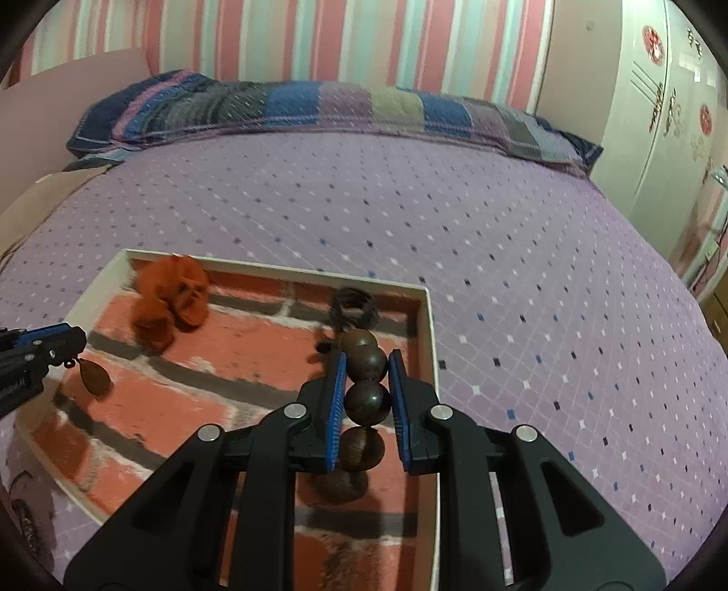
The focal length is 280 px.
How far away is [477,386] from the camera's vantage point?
0.670 ft

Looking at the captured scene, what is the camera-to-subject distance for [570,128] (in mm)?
911

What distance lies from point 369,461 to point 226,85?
142.9 cm

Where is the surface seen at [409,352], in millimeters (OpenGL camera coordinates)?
(37, -51, -222)

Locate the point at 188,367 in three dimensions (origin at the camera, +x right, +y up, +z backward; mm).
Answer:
(-139, -62, -186)

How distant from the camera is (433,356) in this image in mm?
182

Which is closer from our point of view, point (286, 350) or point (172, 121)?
point (286, 350)

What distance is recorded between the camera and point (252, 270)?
0.237m

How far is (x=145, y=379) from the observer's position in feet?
0.552

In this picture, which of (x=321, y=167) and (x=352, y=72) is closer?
(x=321, y=167)

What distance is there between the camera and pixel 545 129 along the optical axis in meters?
0.963

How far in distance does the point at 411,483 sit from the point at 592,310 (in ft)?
1.049

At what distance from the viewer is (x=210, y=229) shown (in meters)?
0.325

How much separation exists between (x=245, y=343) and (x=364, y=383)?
0.462 feet

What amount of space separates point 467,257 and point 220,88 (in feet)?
3.891

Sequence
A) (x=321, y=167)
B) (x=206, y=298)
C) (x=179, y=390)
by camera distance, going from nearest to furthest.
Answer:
(x=179, y=390), (x=206, y=298), (x=321, y=167)

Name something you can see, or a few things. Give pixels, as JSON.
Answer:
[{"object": "wooden bead bracelet", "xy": [367, 400]}]

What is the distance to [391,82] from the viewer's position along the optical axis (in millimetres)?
1148
